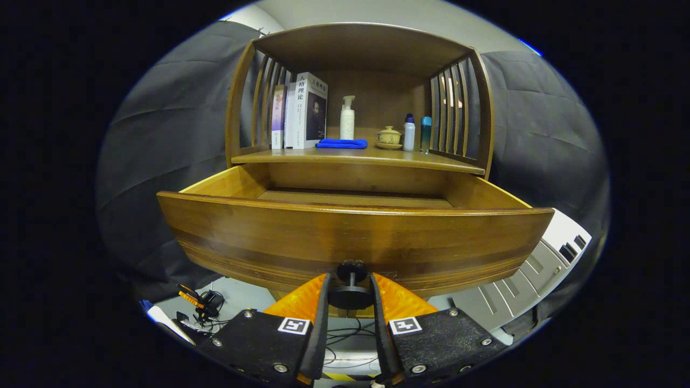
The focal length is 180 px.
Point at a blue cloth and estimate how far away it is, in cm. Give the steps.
Location: (329, 143)
Opposite edges: (317, 143), (367, 144)
Size in pixels = √((367 - 317)² + (144 - 143)²) = 50 px
Actual size ≈ 14.3 cm
Distance = focal length · actual size / size in pixels = 180 · 14.3 / 50 = 51.5 cm
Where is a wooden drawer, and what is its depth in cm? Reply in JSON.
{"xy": [271, 220], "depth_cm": 12.1}
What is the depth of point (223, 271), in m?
0.152
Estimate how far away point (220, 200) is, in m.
0.123
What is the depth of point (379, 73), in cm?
49.1
